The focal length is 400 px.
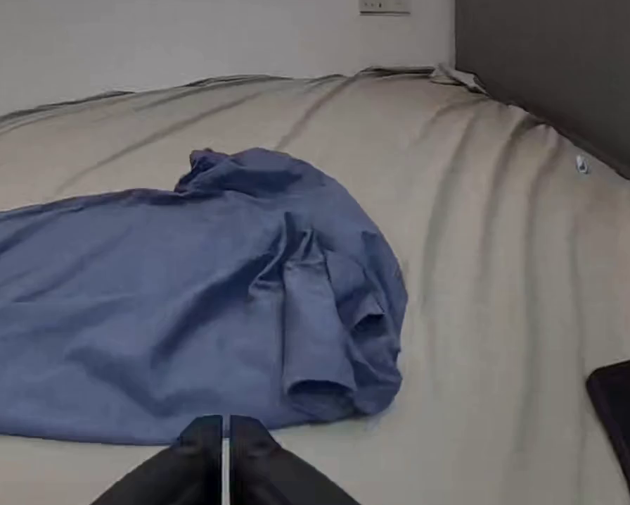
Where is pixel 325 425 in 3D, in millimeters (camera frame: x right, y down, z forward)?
(10, 108, 238)

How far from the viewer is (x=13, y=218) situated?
46.1cm

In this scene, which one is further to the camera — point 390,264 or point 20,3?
point 20,3

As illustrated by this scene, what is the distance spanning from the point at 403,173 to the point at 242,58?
0.913 m

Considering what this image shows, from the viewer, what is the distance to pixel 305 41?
3.962ft

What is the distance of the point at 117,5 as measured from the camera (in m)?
1.031

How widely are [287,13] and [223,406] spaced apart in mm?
1253

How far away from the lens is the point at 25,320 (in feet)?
0.959

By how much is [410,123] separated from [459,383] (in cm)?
59.9

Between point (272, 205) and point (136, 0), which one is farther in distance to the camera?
point (136, 0)

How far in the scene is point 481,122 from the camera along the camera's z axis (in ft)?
2.545

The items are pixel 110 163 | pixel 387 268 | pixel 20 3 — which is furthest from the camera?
pixel 20 3

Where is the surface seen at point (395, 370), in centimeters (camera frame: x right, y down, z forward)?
(5.5, 7.6, 25.6)

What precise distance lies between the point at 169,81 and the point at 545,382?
1333mm

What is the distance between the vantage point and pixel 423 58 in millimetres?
1280

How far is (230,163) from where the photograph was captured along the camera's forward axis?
0.487 m

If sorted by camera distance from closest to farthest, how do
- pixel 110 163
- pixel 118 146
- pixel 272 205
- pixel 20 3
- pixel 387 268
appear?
pixel 387 268
pixel 272 205
pixel 110 163
pixel 118 146
pixel 20 3

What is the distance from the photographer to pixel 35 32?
1.008m

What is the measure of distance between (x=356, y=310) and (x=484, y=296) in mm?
128

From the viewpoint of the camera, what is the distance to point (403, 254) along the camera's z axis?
1.283ft

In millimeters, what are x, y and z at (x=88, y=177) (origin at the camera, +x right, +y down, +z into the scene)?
(-364, -127, 573)

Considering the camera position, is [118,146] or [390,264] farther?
[118,146]

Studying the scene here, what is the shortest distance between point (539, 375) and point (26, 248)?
54.3 centimetres
